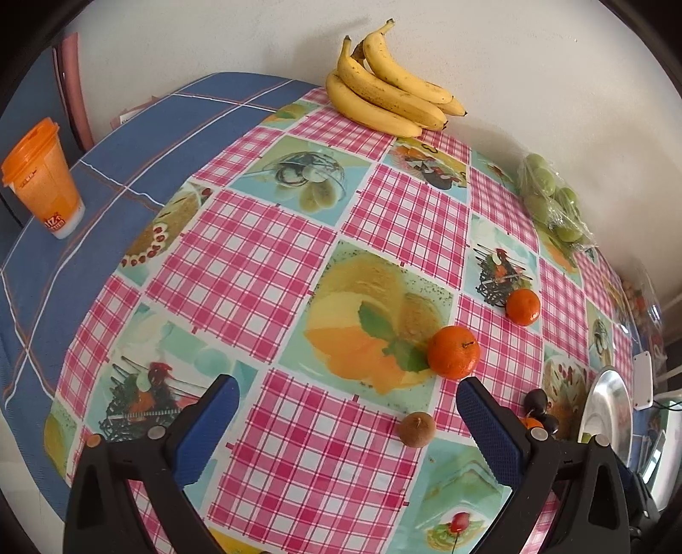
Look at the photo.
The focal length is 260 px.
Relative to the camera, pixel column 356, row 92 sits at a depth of 0.289 m.
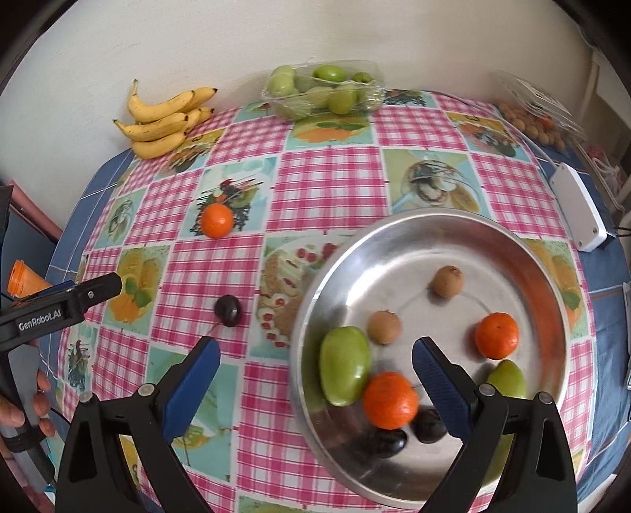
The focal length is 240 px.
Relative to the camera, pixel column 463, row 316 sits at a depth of 0.171 m.
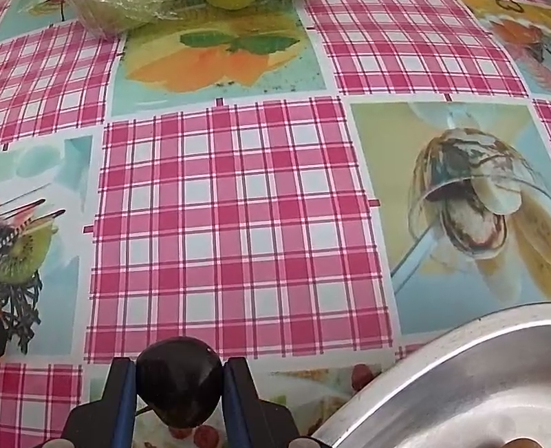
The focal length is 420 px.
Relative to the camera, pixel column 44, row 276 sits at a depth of 0.167 m.
